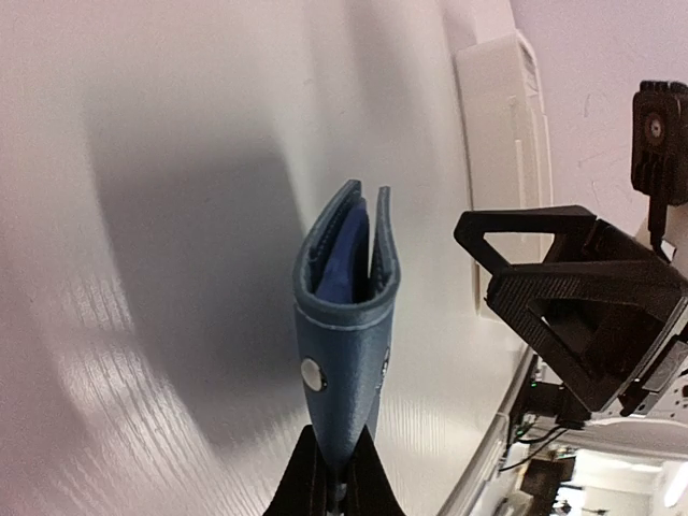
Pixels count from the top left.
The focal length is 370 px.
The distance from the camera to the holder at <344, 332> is 2.2in.
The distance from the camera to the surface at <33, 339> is 2.9in.
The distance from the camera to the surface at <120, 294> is 3.7in.
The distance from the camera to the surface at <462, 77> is 10.7in.
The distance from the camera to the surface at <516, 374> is 21.7in.
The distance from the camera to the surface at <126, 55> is 3.4in.
